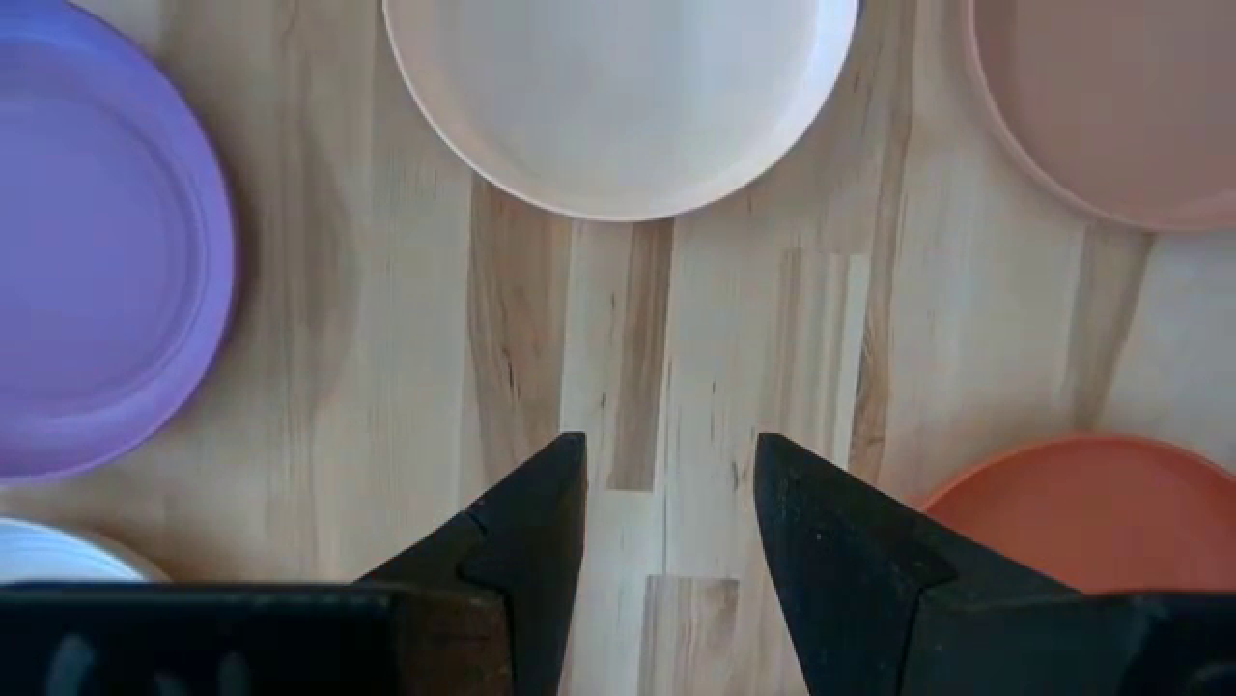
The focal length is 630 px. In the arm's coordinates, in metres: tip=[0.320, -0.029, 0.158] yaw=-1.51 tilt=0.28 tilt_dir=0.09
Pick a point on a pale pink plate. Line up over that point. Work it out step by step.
Pale pink plate: pixel (618, 97)
Where the gripper would land: (649, 370)
Gap right in the image ≈ -0.014 m
Gap up in the image ≈ 0.117 m
Image right, in the arm's axes = (cos(yaw), sin(yaw)) = (cos(-1.51), sin(-1.51)) = (0.061, -0.998)
Image up, in the arm's axes = (-sin(yaw), cos(yaw)) = (0.998, 0.061)
Move = gap right × image right + gap up × image up = -0.014 × (0.061, -0.998) + 0.117 × (0.998, 0.061) = (0.116, 0.021) m
New position = tip + move = (0.320, -0.029) + (0.116, 0.021) = (0.436, -0.008) m
Distance to move = √(0.116² + 0.021²) = 0.118 m
Lined up already (within 0.02 m)? 0.118 ≥ 0.02, so no
